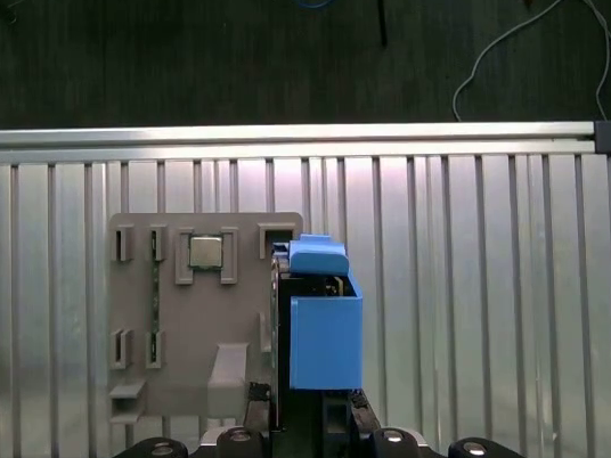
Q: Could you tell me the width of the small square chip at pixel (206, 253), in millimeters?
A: roughly 33 millimeters
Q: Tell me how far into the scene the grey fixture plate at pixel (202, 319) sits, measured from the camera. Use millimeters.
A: Around 481 millimeters.
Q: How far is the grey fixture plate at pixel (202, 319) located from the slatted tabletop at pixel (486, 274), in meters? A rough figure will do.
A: approx 0.32 meters
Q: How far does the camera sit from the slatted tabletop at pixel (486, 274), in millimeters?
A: That's 508 millimeters.
